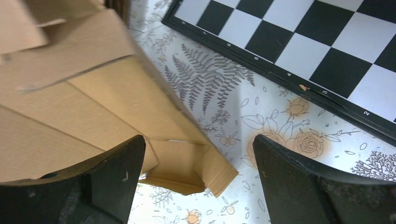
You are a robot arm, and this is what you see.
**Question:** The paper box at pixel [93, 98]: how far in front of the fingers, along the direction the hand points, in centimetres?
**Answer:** 4.9 centimetres

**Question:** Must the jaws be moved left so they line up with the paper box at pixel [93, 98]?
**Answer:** Yes

